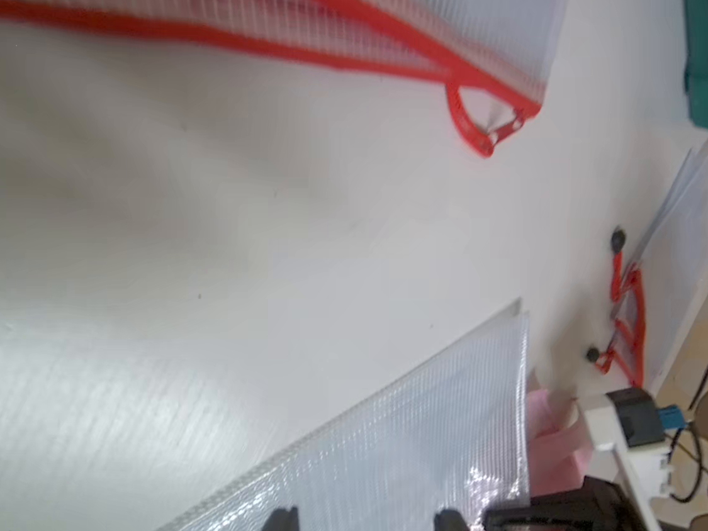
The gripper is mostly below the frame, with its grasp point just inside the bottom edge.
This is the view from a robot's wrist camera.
the bag located at (386,471) left-right offset from the gripper axis: Right 1.1 cm
gripper advance to level with the bag located at (386,471): 11.3 cm
